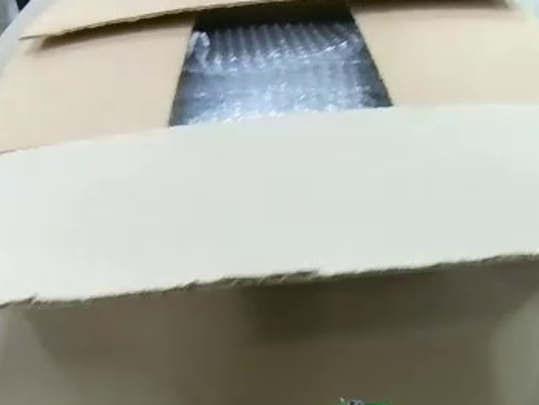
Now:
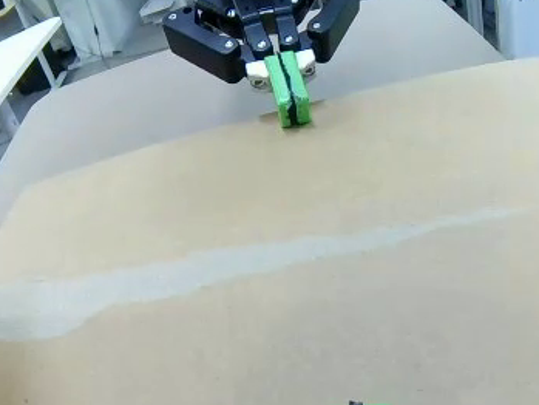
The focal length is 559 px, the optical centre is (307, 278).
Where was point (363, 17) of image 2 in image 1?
out of view
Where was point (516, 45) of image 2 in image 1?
hidden
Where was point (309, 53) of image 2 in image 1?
out of view
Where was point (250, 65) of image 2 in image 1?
out of view
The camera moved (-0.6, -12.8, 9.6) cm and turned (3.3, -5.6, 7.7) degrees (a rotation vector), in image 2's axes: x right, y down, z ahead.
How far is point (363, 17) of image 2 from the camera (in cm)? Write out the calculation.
Match in image 1: out of view, so can't triangulate
Depth ≈ 66.2 cm
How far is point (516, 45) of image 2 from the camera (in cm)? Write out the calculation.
Match in image 1: hidden, so can't triangulate
Depth ≈ 179.1 cm
